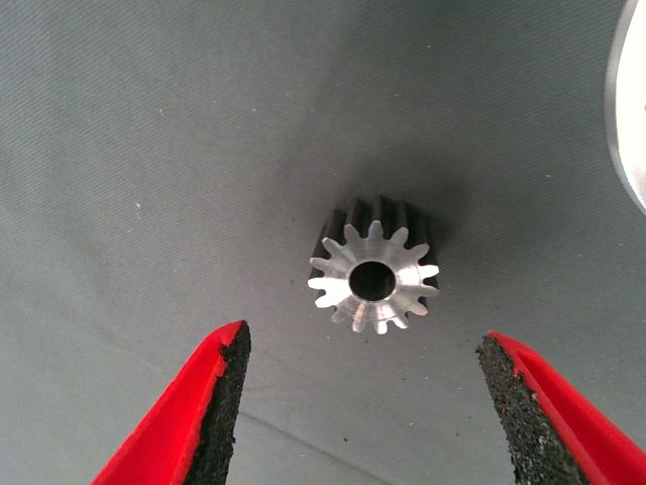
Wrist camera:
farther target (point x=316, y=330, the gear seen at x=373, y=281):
point x=316, y=330
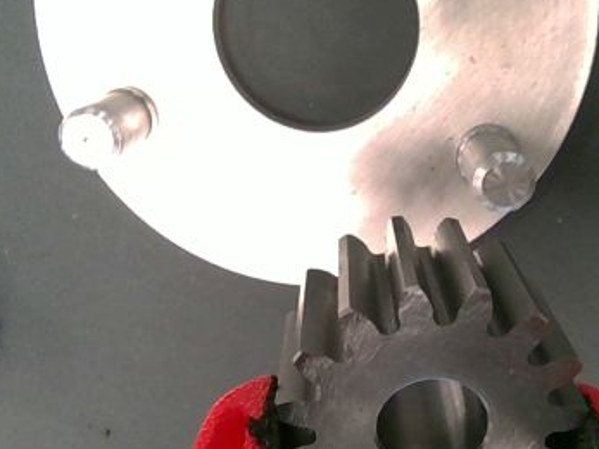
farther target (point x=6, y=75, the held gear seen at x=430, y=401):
point x=6, y=75
